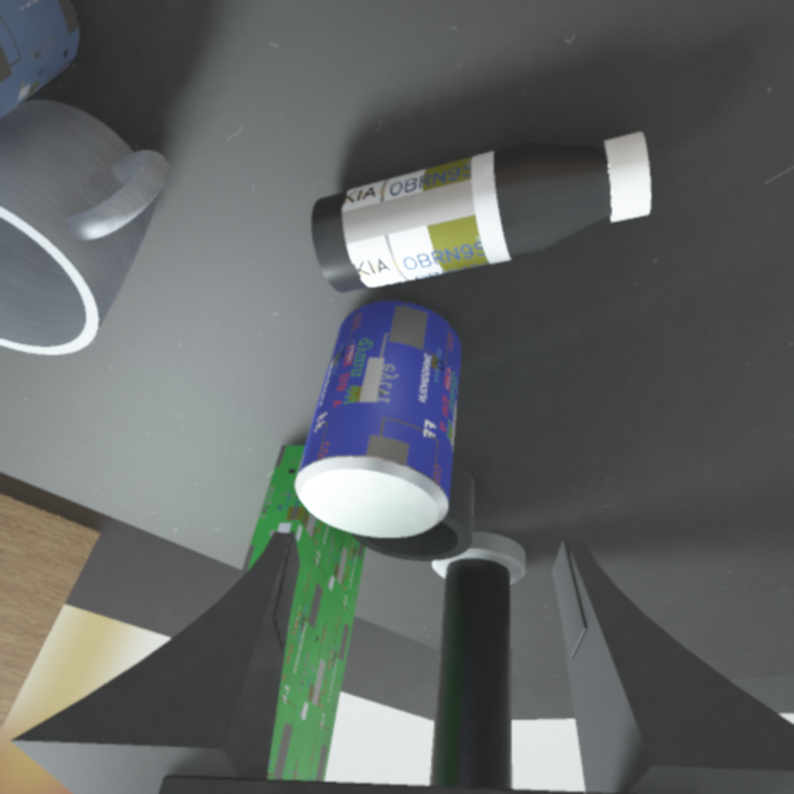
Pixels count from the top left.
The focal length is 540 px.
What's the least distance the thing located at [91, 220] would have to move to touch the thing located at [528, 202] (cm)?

6 cm

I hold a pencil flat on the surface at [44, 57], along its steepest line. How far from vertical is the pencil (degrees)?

0°

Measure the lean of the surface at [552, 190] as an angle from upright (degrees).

50°

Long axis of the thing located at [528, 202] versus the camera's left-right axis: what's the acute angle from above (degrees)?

20°

